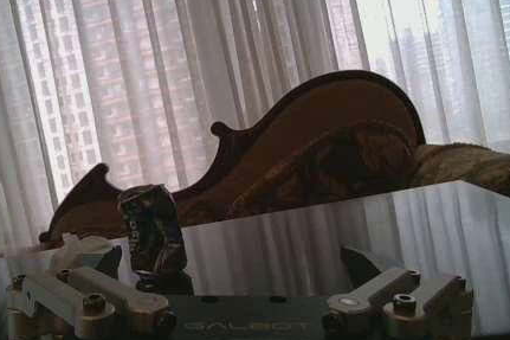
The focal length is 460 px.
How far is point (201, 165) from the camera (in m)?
2.555
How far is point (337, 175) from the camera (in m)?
1.615
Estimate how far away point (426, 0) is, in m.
2.387
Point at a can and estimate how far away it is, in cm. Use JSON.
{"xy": [153, 230], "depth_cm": 49.2}
